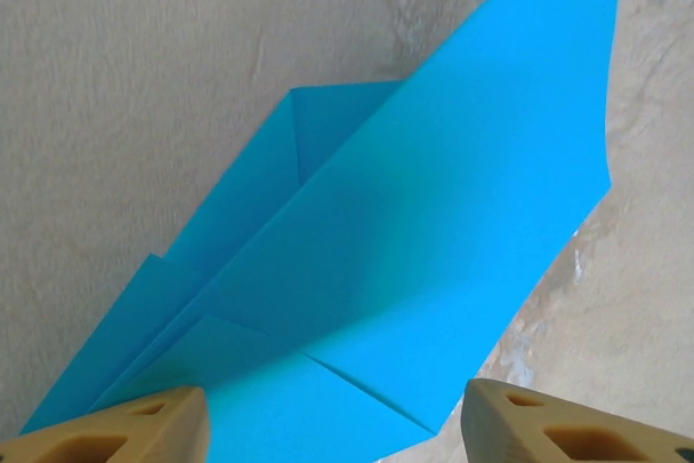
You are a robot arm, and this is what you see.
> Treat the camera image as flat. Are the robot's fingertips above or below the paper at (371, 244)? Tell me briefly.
The robot's fingertips appear below the paper at (371, 244) in the camera image.
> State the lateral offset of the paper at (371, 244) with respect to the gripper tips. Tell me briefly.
0.9 cm right.
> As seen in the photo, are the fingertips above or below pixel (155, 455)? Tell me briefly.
The fingertips appear above pixel (155, 455) in the photo.
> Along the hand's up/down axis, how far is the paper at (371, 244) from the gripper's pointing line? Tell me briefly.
About 2.6 cm up.
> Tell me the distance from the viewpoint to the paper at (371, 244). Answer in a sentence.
The paper at (371, 244) sits about 10.1 cm away.
